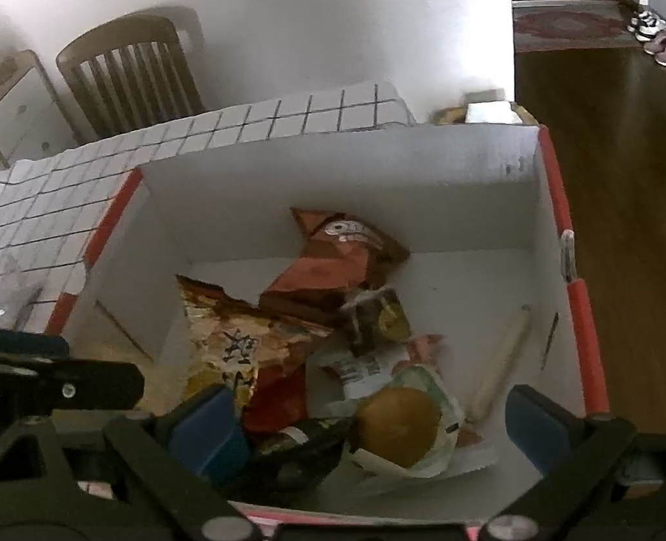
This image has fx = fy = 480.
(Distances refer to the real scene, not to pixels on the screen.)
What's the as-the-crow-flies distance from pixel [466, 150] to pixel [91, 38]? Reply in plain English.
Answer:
distance from pixel [466, 150] to pixel [91, 38] is roughly 47.6 inches
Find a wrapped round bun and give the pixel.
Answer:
[402, 427]
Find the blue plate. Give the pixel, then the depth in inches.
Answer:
I can't find the blue plate in this picture.
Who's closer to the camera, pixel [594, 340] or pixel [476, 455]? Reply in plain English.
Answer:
Pixel [594, 340] and pixel [476, 455] differ in depth, and the closer of them is pixel [594, 340].
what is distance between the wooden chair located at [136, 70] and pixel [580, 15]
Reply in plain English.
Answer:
Measured in 3D, the distance from the wooden chair located at [136, 70] to pixel [580, 15] is 90.6 inches.
